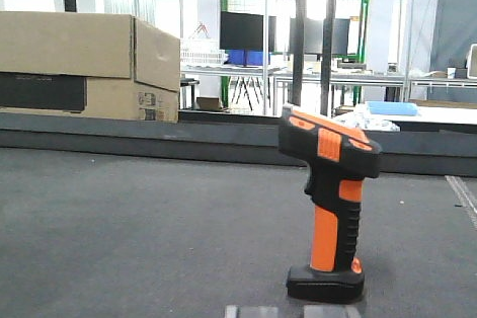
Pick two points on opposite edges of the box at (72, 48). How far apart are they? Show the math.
True size ≈ 21.7 cm
Endpoints: (70, 114), (74, 13)
Apparent size = sqrt((74 - 70)^2 + (114 - 13)^2) = 101 px
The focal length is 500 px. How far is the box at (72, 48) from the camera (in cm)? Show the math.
Depth = focal length * true size / apparent size = 500 * 21.7 / 101 = 107.4 cm
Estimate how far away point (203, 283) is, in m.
0.54
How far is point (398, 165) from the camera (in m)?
1.03
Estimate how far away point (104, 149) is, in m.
1.13
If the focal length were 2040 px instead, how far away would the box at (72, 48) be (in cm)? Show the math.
Depth = focal length * true size / apparent size = 2040 * 21.7 / 101 = 438.3 cm
